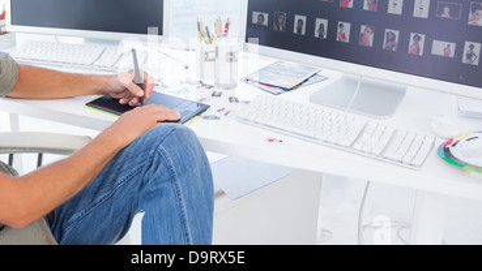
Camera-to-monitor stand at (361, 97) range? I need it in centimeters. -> 203 cm
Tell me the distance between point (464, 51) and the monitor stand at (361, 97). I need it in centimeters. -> 27 cm
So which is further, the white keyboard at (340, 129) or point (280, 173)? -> point (280, 173)
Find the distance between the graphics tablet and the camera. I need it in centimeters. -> 206 cm
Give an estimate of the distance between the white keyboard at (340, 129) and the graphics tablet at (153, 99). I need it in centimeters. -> 46 cm
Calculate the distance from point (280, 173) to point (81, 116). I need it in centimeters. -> 51 cm
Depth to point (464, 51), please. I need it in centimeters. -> 185 cm
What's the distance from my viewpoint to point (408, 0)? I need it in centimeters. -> 190 cm
